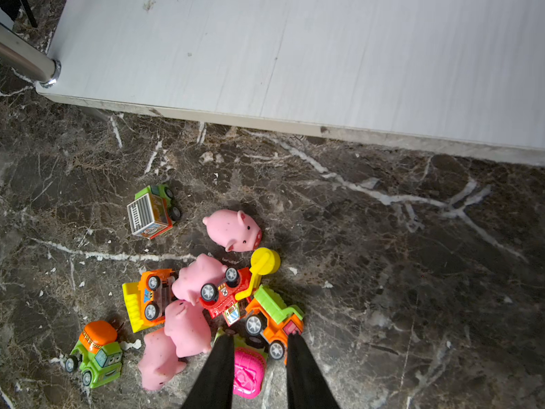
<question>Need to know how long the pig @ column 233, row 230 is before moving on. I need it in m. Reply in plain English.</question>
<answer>Estimated 0.047 metres.</answer>
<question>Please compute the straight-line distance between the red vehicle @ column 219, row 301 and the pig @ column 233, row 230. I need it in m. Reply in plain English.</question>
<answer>Estimated: 0.053 metres.</answer>
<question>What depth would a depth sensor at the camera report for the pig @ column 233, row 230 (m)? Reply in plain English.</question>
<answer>Estimated at 0.189 metres.</answer>
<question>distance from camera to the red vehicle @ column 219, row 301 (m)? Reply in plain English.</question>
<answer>About 0.181 metres.</answer>
